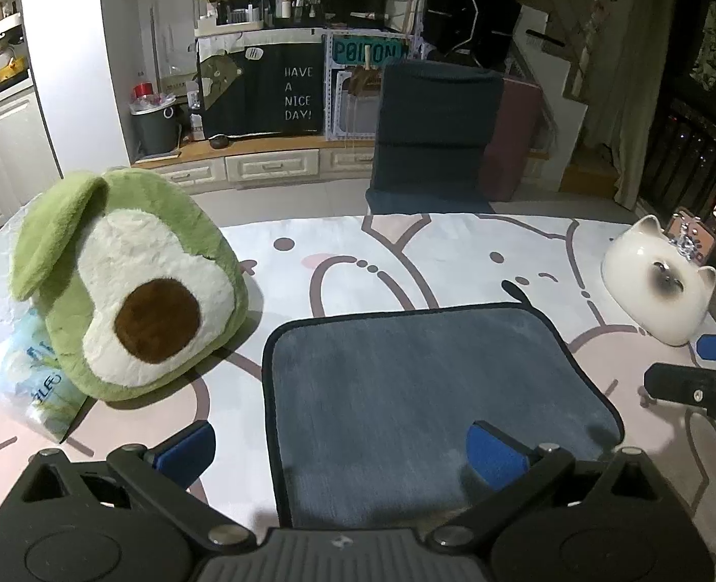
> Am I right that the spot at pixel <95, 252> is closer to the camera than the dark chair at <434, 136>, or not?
yes
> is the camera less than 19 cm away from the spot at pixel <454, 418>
no
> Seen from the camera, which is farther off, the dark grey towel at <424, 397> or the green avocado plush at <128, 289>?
the dark grey towel
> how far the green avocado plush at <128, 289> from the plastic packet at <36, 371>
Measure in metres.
0.111 m
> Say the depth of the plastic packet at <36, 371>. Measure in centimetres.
21.9 cm
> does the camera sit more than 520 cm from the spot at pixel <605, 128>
no
